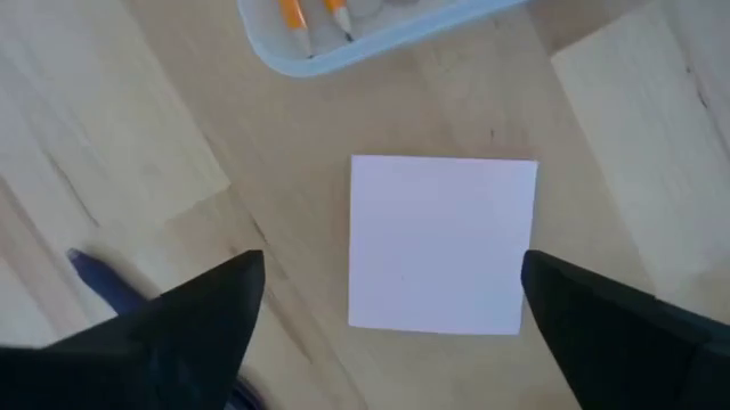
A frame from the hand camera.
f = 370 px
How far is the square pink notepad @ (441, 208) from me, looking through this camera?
Approx. 15.7 cm
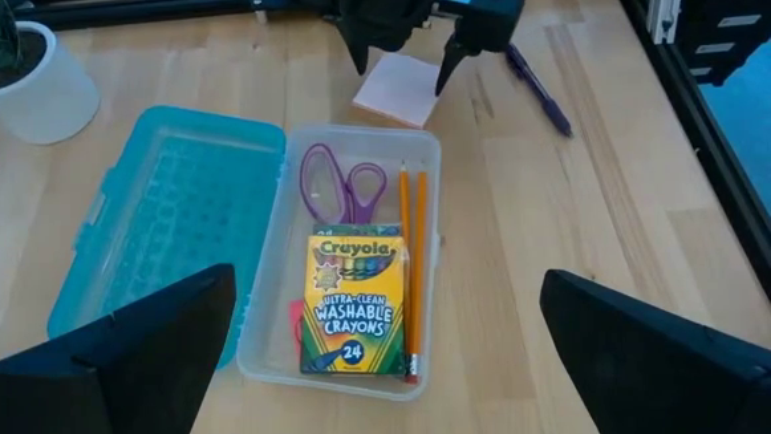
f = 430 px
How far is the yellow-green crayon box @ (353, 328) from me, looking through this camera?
Approx. 29.2 cm
